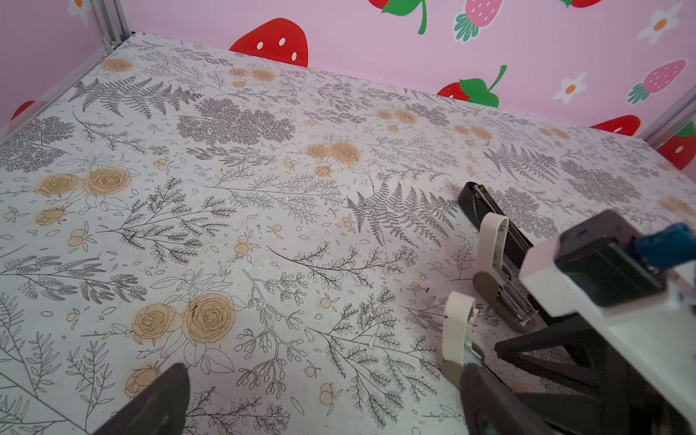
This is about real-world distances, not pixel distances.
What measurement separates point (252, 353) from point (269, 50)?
536mm

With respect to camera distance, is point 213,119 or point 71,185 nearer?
point 71,185

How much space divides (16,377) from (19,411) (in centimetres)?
2.1

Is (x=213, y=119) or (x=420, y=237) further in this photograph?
(x=213, y=119)

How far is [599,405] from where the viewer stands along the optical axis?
0.155 meters

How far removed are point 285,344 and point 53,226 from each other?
22.9cm

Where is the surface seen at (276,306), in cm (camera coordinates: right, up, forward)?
(-6.3, -7.2, 23.6)

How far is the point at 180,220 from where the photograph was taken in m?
0.262

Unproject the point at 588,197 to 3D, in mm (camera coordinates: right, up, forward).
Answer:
(385, 30, 481)

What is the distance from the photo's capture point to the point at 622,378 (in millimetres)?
161

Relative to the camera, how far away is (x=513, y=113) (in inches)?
24.76

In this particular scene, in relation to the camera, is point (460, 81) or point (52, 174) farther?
point (460, 81)

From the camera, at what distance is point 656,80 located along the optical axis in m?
0.656

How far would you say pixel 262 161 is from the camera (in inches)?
13.48

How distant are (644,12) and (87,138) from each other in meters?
0.923

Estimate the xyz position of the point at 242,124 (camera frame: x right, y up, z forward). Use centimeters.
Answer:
(-15.1, 12.2, 38.0)

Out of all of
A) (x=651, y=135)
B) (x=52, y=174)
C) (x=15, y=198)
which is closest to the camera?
(x=15, y=198)

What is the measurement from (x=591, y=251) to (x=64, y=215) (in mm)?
383

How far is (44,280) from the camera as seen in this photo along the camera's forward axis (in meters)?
0.198

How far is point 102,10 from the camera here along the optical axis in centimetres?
44.4

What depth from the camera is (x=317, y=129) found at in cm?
41.6

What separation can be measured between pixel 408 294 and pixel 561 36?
0.612m

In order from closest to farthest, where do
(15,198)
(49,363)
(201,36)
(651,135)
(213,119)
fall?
(49,363), (15,198), (213,119), (201,36), (651,135)
